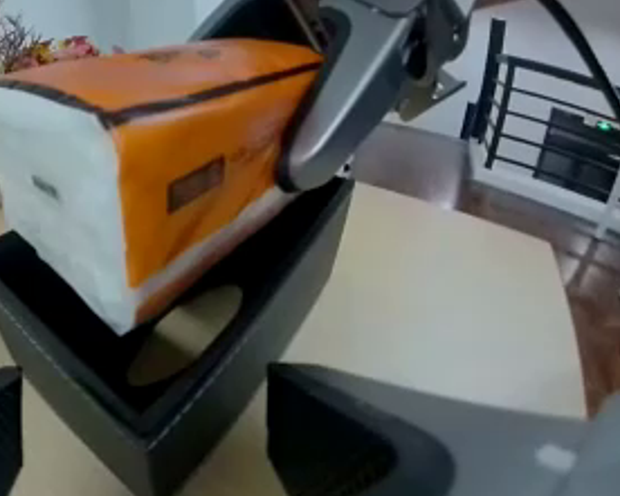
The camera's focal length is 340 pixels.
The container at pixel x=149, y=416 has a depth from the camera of 0.085 meters.
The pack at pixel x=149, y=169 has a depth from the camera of 0.073 meters.
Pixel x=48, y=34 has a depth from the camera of 0.555 meters.
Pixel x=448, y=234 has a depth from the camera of 0.400 meters.
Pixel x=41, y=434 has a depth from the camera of 0.134 meters.
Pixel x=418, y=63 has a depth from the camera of 0.175 meters.
